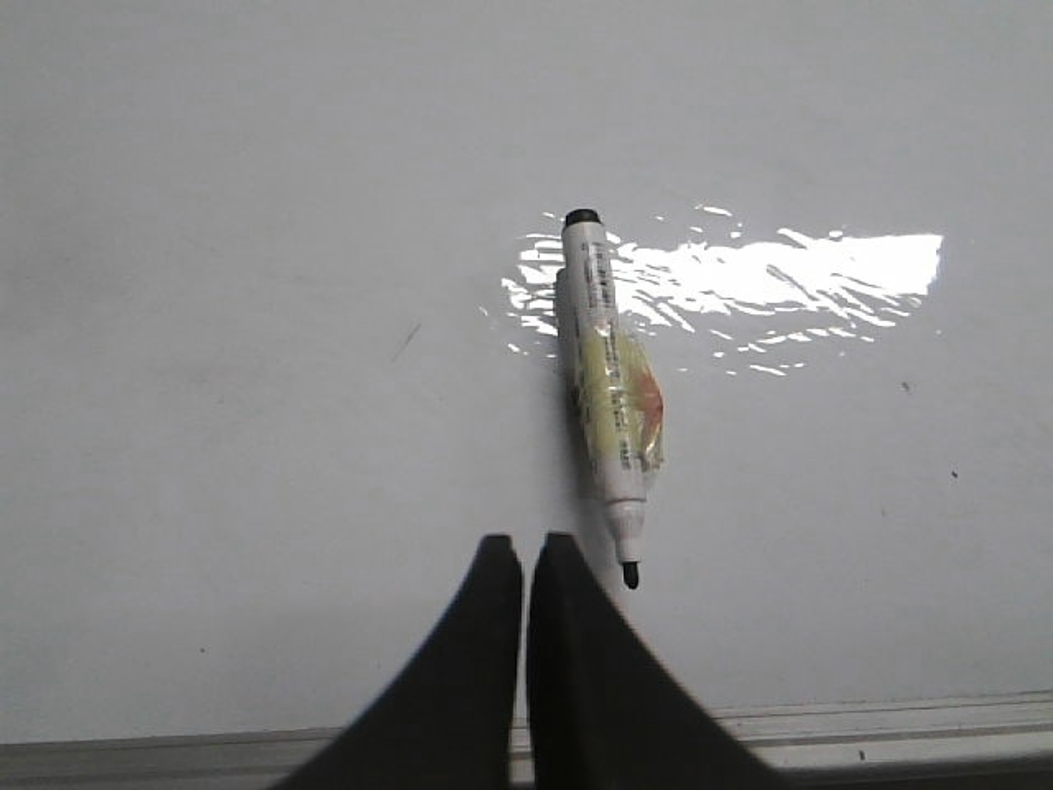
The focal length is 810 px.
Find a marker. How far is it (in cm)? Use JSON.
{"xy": [609, 369], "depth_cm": 26.6}
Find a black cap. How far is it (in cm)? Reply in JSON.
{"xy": [583, 214], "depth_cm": 29.1}
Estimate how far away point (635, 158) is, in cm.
33.4
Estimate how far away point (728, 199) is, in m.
0.329
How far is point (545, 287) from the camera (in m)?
0.309
